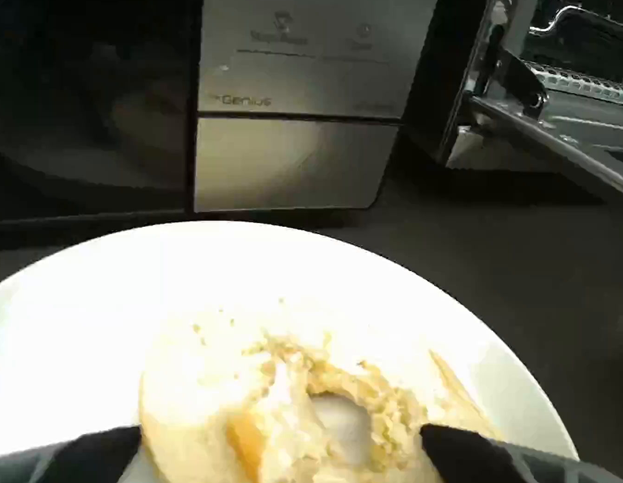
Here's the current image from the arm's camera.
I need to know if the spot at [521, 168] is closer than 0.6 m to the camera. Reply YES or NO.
YES
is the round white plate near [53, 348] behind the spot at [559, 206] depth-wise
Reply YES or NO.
NO
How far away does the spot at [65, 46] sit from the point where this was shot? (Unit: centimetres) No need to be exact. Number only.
13
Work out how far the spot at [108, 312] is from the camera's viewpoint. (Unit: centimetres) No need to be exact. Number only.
13
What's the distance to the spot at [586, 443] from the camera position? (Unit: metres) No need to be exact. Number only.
0.15
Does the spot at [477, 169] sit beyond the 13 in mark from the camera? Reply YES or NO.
NO
